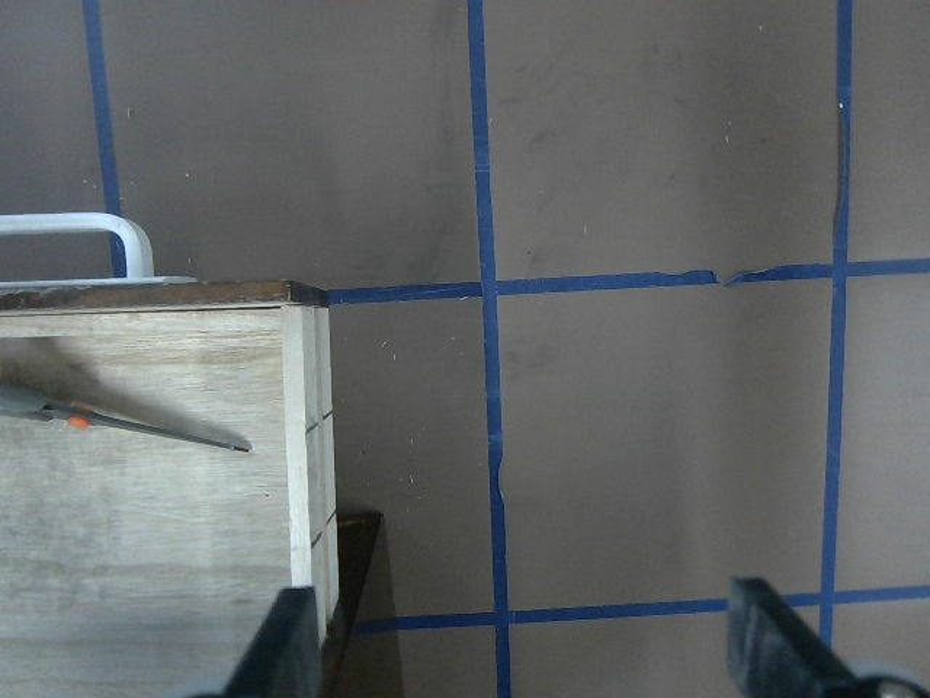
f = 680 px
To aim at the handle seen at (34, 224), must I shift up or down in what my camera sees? Move up in the image.
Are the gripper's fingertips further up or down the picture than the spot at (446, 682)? The gripper's fingertips are further up in the picture.
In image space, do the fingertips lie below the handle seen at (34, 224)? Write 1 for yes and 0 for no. 1.
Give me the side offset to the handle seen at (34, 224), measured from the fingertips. It comes to 20.5 centimetres to the left.
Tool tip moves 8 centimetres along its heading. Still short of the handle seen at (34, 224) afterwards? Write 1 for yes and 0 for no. 1
